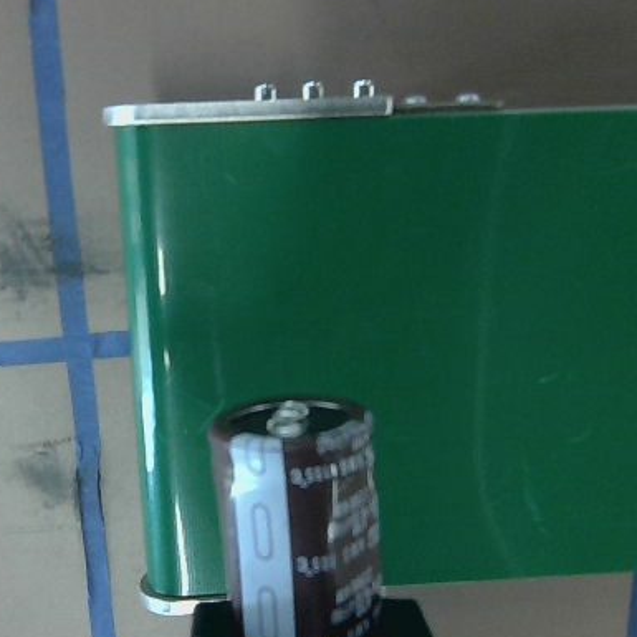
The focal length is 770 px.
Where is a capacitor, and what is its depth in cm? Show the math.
Pixel: (293, 457)
Edge pixels: (225, 555), (377, 544)
Apparent span = √((377 - 225)² + (555 - 544)²) = 152 px
Physical span ≈ 2.9 cm
Distance from the camera = focal length · physical span / apparent span = 770 · 2.9 / 152 = 14.7 cm
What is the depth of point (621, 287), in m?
0.24
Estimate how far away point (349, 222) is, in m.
0.23
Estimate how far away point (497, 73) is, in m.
0.29
